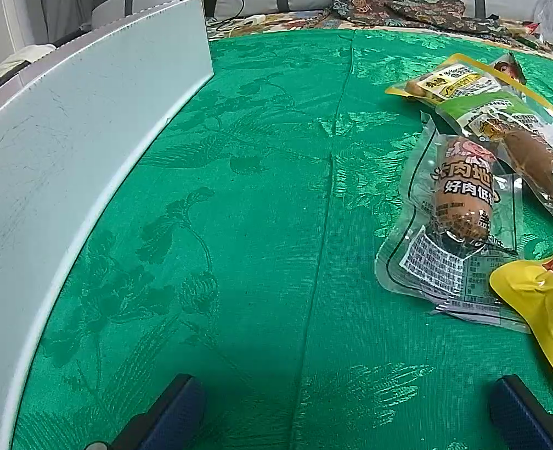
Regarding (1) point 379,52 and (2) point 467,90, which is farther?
(1) point 379,52

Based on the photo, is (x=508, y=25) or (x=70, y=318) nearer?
(x=70, y=318)

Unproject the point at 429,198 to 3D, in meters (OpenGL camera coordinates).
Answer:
(0.069, 0.014, -0.144)

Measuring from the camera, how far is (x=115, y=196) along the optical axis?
0.213 m

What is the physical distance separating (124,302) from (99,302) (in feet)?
0.056

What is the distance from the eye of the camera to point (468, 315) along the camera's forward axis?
0.112 meters

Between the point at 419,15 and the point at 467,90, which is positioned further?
the point at 419,15

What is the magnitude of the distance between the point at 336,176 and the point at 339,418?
128mm

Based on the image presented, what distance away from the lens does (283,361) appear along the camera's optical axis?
0.115 metres

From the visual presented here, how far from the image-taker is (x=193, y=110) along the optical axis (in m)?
0.290

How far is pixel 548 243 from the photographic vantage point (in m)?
0.129

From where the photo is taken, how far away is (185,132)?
259 mm

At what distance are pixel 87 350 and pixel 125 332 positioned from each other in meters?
0.023

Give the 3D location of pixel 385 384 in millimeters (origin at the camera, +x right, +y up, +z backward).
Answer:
(36, -54, -101)

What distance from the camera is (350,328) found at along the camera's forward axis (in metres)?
0.120

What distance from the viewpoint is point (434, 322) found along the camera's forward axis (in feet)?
0.376

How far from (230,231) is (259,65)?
0.265m
